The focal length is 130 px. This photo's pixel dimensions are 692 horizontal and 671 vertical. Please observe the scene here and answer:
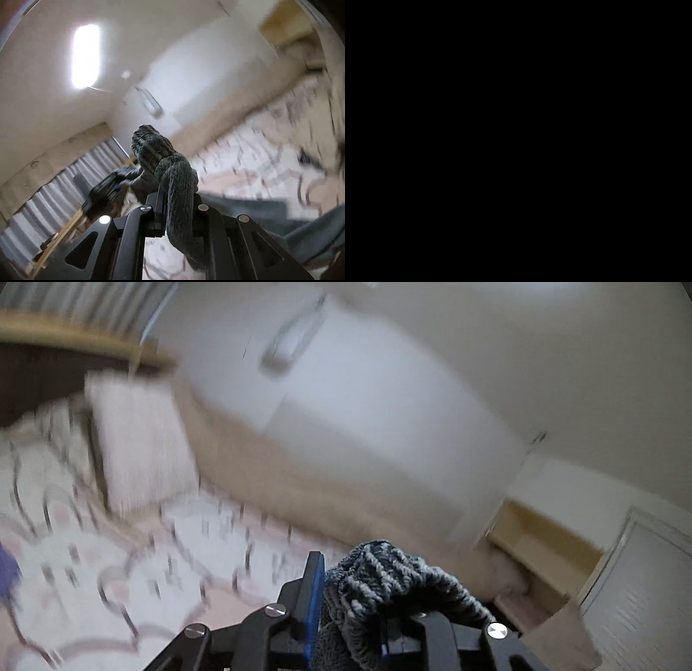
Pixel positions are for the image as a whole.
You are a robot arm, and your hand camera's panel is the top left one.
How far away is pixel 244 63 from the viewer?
0.96 meters

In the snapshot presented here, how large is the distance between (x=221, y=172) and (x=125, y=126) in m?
1.35

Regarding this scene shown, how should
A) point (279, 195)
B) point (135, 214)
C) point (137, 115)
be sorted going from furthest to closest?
1. point (137, 115)
2. point (279, 195)
3. point (135, 214)

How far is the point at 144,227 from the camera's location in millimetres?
68

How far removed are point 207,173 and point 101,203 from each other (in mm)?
634

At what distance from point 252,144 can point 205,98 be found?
75.1 centimetres

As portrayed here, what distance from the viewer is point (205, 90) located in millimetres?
1198

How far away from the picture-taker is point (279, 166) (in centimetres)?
38.8

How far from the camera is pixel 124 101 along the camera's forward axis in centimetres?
147.4

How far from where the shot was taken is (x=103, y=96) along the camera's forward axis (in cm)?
111.6

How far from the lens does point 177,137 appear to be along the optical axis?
1.35 m

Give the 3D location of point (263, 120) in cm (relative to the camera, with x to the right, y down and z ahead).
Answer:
(61.4, -18.7, 75.2)

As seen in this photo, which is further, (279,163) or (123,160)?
(123,160)

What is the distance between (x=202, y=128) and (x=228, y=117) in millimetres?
254

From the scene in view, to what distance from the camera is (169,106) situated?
1368 mm

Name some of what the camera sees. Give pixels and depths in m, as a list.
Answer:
- white ceiling light [85,56]: 0.505 m

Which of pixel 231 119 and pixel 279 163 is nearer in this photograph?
pixel 279 163

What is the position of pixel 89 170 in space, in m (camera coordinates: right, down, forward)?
(-0.899, 0.248, 1.211)
